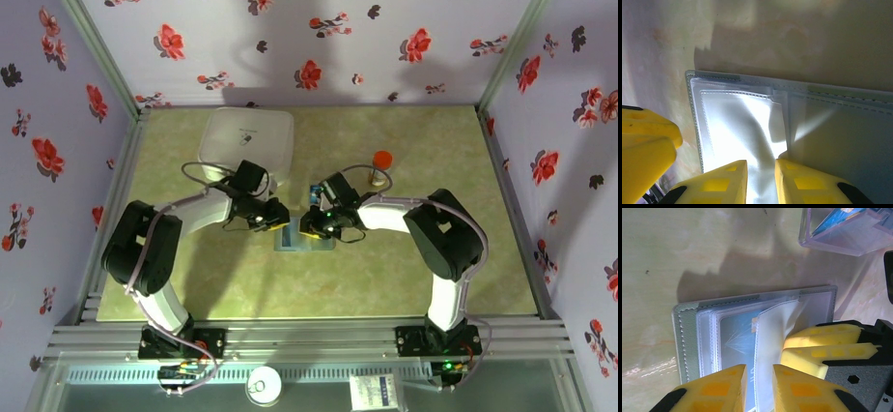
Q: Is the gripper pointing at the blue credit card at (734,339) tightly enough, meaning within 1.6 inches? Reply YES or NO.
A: YES
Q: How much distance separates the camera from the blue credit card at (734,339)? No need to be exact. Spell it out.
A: four inches
